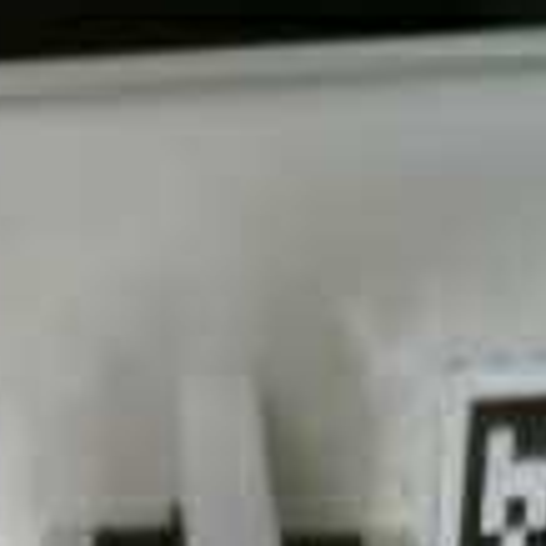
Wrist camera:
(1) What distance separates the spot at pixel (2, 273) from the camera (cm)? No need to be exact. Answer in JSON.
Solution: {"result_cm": 10}
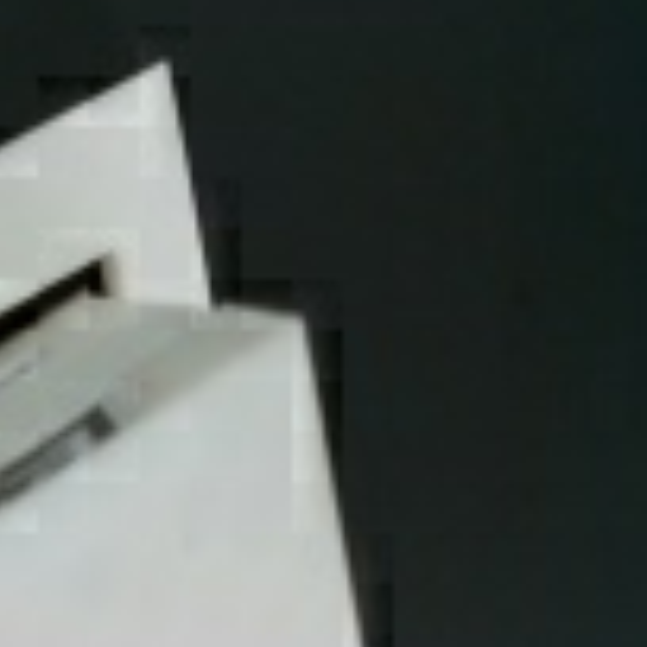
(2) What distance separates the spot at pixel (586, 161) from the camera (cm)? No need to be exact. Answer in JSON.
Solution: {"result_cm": 31}
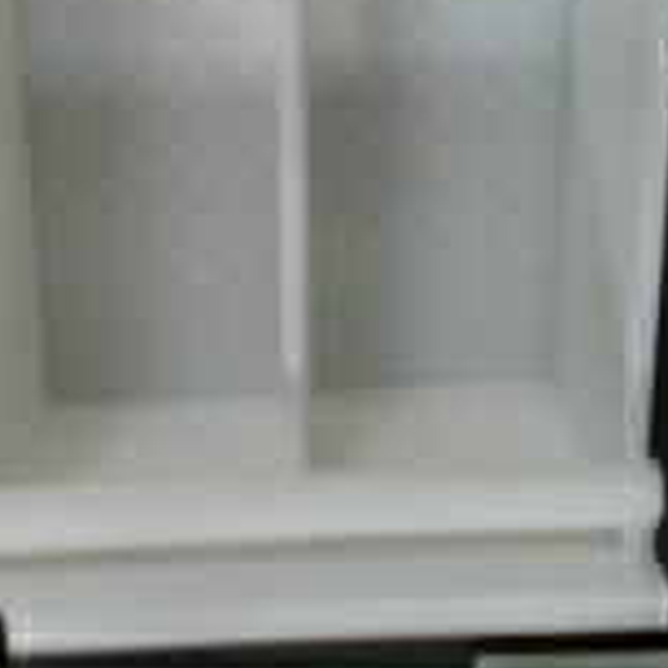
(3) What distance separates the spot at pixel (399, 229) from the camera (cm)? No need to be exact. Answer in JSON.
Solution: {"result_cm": 16}
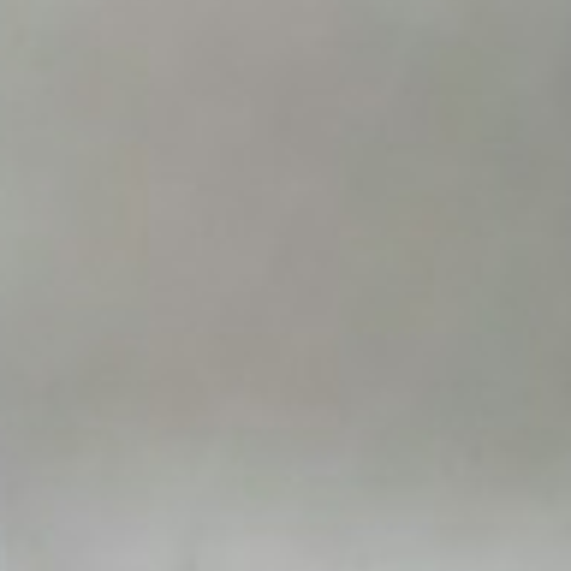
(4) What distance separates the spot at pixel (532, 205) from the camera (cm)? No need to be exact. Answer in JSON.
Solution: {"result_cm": 7}
